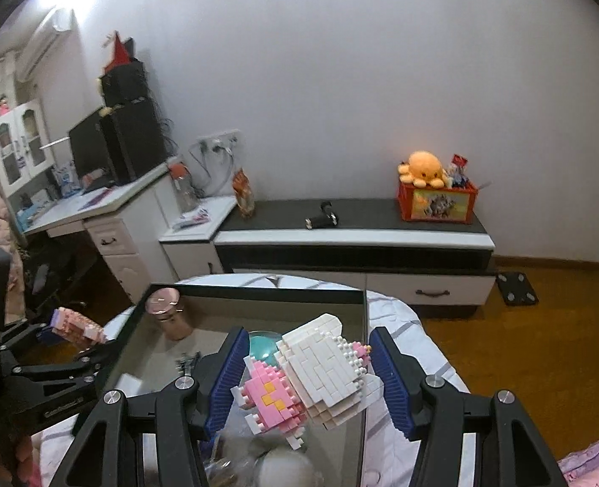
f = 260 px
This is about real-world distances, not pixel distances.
Q: how far apart the spot at (433,232) and the spot at (372,137)
Roughly is fine.
A: ~19 inches
Q: I'd like to know the distance between the spot at (231,109) and the spot at (201,123). Roughly is fine.
A: Roughly 7 inches.
Q: Range to the spot at (372,137)? Roughly is fine.
A: Close to 42 inches.
Q: Checking: how far is the spot at (370,164) from my camera right now? Roughly is fine.
A: Its depth is about 45 inches.
Q: distance from camera to the spot at (433,232)? Roughly is fine.
A: Roughly 37 inches from the viewpoint.
